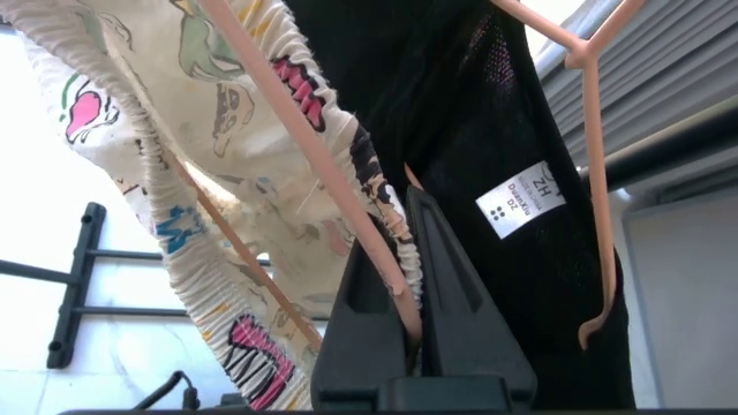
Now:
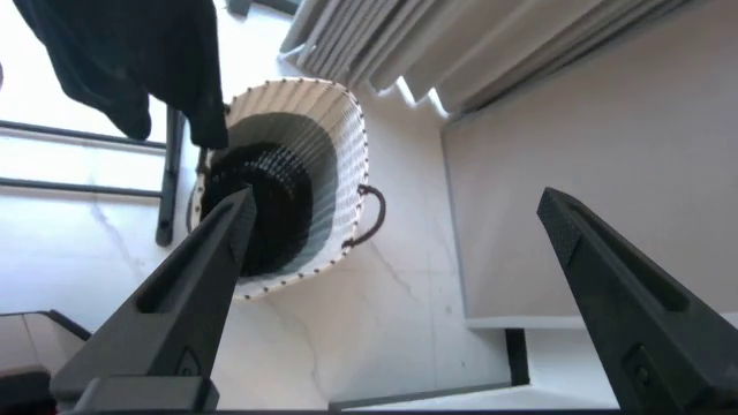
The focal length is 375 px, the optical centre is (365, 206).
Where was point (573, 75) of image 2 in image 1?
out of view
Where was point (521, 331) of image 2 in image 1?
out of view
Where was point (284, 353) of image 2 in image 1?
out of view
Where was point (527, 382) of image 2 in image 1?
out of view
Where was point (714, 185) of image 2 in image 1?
out of view
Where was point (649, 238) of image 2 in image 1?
out of view
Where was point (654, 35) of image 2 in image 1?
out of view
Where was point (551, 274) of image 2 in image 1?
out of view
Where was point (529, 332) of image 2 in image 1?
out of view
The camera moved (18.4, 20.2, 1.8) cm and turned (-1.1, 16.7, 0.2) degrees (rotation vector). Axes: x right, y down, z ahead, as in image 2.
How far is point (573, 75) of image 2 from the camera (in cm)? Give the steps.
In image 1: out of view, so can't triangulate
Depth: about 110.5 cm
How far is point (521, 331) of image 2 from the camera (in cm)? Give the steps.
In image 1: out of view, so can't triangulate
Depth: about 135.5 cm
